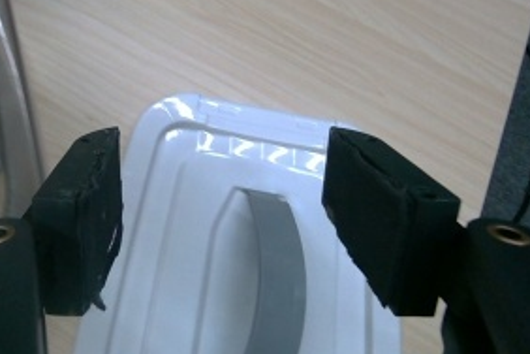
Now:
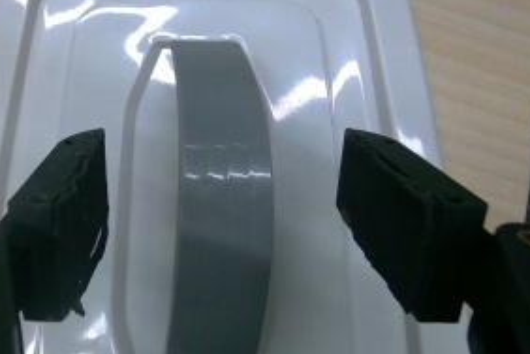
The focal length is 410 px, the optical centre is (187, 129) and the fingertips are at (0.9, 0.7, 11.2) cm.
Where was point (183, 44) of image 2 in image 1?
[252, 191]
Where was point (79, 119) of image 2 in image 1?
[178, 231]
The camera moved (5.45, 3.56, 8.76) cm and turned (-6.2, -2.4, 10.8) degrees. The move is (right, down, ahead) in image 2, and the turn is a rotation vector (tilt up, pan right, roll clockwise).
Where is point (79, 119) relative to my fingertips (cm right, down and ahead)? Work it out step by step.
Match in image 1: (178, 231)
Lens distortion: small
Corrected for the turn = (178, 231) rotated by (6.2, 2.4, -10.8) degrees = (210, 184)
Disparity in x = 210 − 79 = 131 px
Pixels from centre = 210 − 187 = 23 px
Depth = (focal length × move right − pixels from centre × move ahead) ÷ disparity = (410 × 5.45 − 23 × 8.76) ÷ 131 = (2234.5 − 201.48) ÷ 131 = 2033.02 ÷ 131 = 15.5 cm
Right of the camera = (x − centre x) × depth ÷ focal length = (79 − 187) × 15.5 ÷ 410 = -4.1 cm
Down from the camera = (y − centre y) × depth ÷ focal length = (119 − 129) × 15.5 ÷ 410 = -0.4 cm
Offset = (right, down, depth) − fingertips = (-4.1, -0.4, 15.5) − (0.9, 0.7, 11.2) = (-5.0, -1.1, 4.3) cm
Between the fingers? no
